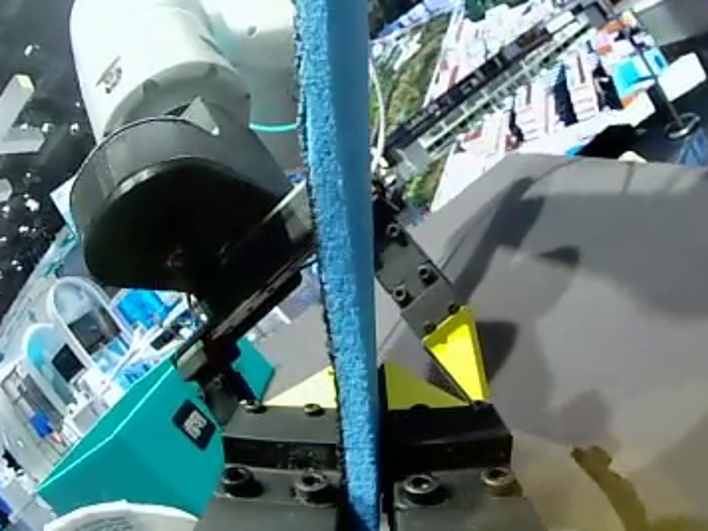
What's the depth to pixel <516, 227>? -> 503 mm
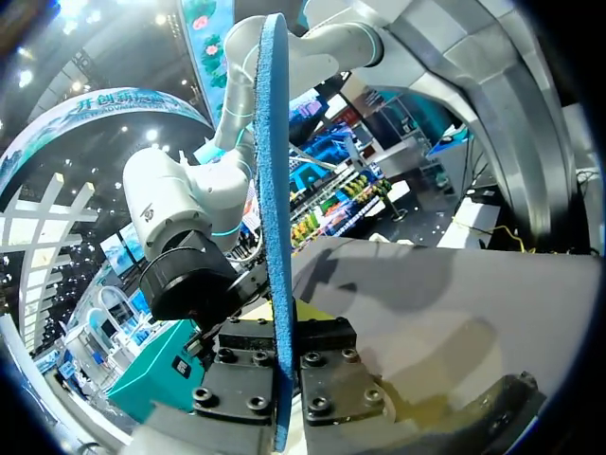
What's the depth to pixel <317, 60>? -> 243 mm
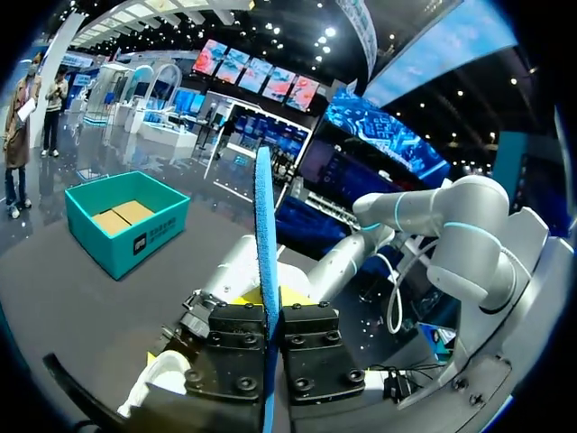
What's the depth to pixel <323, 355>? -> 60 mm
